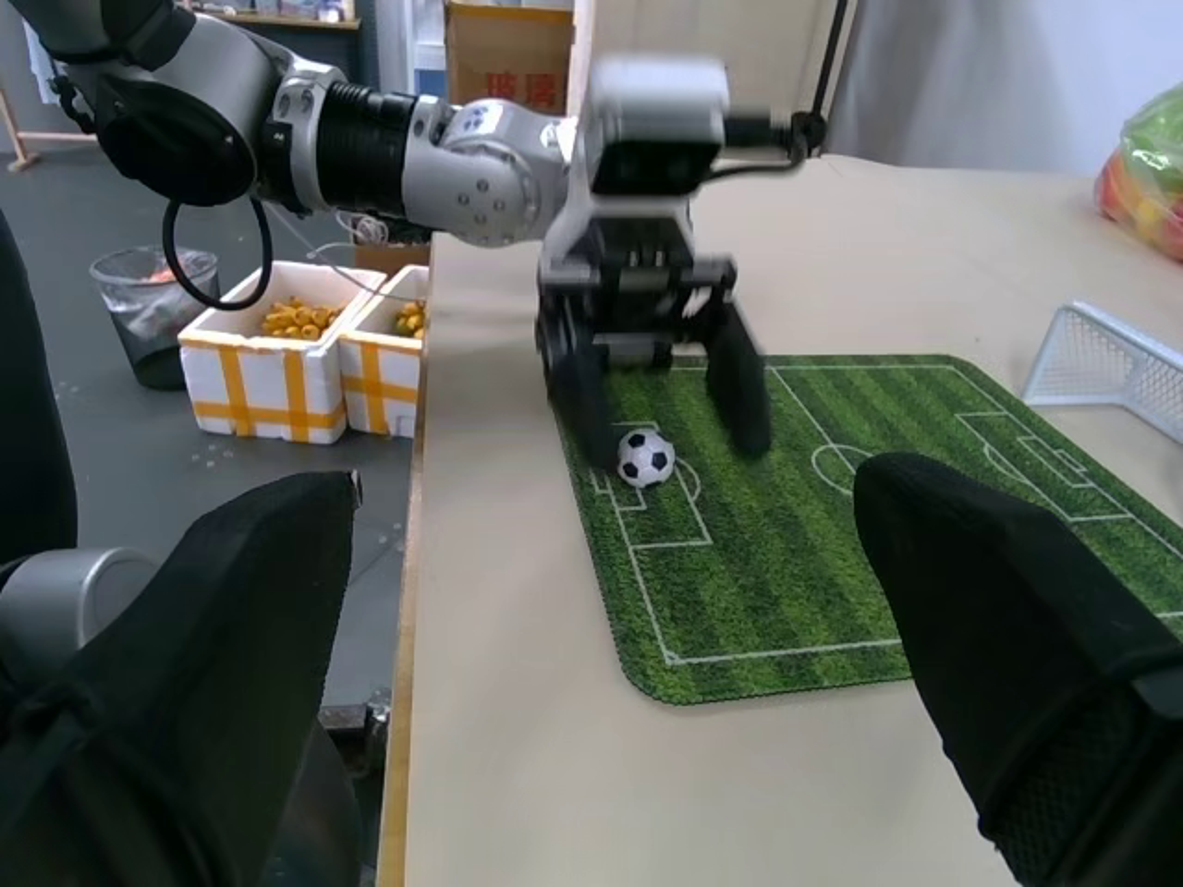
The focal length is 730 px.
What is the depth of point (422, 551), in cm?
24.7
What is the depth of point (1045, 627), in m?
0.065
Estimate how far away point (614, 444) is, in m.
0.258
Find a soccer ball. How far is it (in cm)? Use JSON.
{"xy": [647, 453], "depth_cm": 27.2}
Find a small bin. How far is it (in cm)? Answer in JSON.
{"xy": [256, 387], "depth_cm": 150.2}
